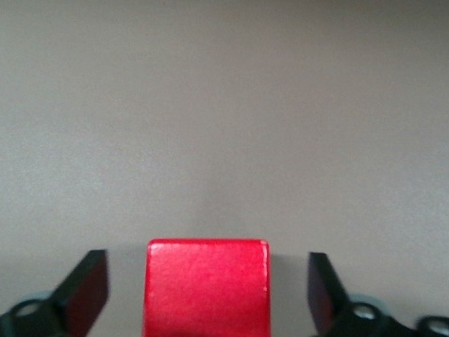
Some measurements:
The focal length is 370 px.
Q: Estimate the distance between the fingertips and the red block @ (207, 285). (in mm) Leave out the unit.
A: 16
